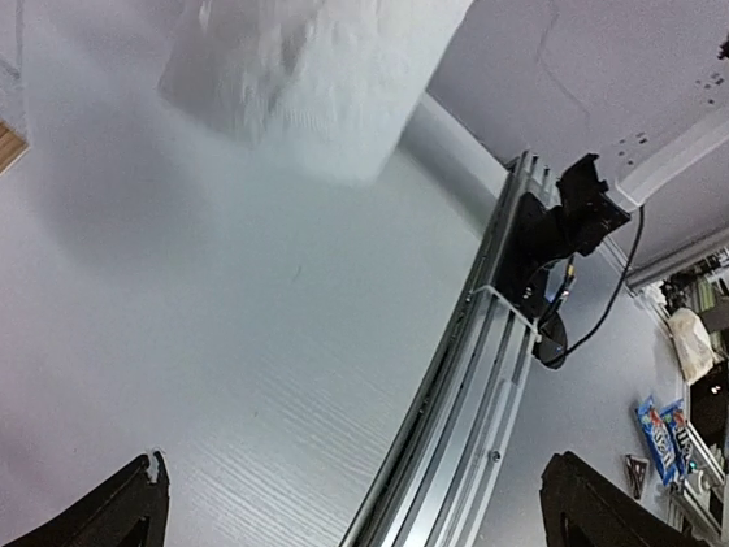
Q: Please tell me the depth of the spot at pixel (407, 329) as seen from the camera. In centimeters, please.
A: The depth is 40.8cm.
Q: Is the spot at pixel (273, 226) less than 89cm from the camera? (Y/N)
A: Y
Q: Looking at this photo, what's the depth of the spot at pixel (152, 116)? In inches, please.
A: The spot at pixel (152, 116) sits about 13.7in away.
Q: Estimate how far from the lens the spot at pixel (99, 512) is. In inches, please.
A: About 2.6in from the camera.
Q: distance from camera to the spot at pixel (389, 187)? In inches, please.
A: Around 18.6in.
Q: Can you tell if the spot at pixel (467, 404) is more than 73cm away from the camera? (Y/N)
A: N
